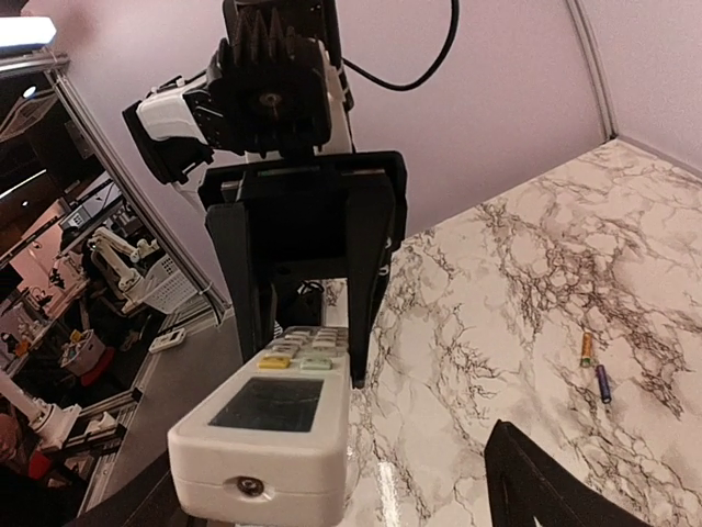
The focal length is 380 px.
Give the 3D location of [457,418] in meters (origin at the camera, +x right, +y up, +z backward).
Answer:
(0.128, -0.175, -0.382)

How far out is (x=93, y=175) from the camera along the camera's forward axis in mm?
831

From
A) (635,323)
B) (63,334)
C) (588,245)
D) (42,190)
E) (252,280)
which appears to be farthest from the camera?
(42,190)

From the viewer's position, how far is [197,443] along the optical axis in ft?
0.198

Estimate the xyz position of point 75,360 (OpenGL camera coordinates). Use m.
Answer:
(-1.688, -0.630, -1.923)

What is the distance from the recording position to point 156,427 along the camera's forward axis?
639mm

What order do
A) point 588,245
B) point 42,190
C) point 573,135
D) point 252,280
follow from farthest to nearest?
1. point 42,190
2. point 573,135
3. point 588,245
4. point 252,280

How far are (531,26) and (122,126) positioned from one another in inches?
34.69

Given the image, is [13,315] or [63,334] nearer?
[13,315]

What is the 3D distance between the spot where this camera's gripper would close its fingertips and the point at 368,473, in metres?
0.341

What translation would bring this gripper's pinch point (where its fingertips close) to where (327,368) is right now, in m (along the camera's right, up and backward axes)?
(-0.007, 0.018, -0.019)

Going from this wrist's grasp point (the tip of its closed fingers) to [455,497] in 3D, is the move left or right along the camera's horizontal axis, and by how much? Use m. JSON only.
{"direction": "right", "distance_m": 0.108}

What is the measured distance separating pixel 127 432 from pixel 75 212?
12.067ft

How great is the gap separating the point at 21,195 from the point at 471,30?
486.6 cm

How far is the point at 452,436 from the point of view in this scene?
0.366 metres

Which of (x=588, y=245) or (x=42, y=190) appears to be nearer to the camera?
(x=588, y=245)

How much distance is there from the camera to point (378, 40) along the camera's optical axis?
62.3 cm

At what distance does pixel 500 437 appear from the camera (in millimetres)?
87

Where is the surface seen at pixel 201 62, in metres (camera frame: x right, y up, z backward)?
(-0.275, 0.387, -0.634)

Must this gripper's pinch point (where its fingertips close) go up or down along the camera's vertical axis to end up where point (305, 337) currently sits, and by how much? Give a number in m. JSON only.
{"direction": "up", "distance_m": 0.018}

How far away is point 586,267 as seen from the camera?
1.460 feet

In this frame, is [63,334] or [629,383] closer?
[629,383]

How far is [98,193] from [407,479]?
4272 mm

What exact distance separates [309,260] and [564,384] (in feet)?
1.053

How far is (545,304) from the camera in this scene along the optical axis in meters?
0.439

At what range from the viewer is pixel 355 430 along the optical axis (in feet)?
1.431
